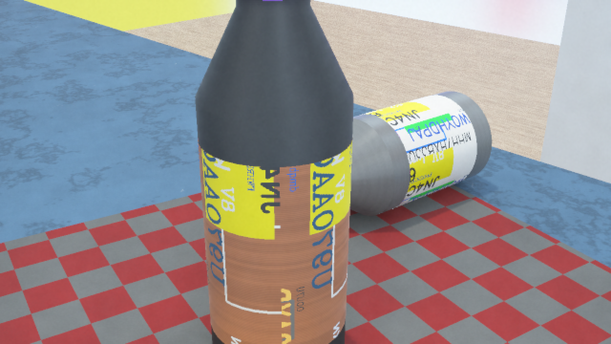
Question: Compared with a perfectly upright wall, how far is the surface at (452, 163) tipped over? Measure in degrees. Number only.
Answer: 0

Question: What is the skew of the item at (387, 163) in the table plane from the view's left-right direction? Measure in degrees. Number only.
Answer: 38

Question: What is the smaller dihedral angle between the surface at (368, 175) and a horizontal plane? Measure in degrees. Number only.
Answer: 76

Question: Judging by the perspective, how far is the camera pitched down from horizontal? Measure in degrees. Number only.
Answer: 25

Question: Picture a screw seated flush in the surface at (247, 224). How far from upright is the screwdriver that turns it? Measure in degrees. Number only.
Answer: 90

